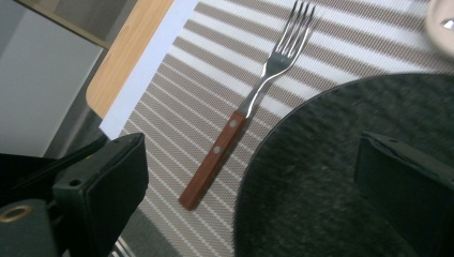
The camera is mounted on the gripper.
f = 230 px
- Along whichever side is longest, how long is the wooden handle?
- I'd say 97 mm.
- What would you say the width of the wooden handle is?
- It's about 15 mm across.
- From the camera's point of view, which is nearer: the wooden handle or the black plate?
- I'd say the black plate.
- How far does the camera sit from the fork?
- Depth: 206 mm.
